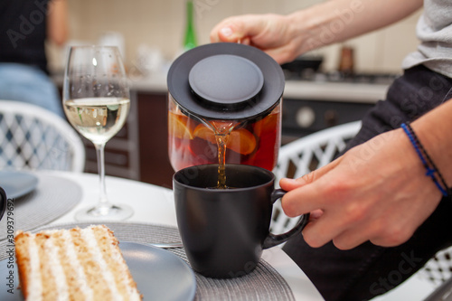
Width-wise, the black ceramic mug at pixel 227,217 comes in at 10.3 cm.
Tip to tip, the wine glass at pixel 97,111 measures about 20.6 cm.
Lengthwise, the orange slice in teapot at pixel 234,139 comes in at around 6.9 cm.
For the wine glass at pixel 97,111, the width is 7.4 cm.
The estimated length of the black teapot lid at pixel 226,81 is 12.2 cm.
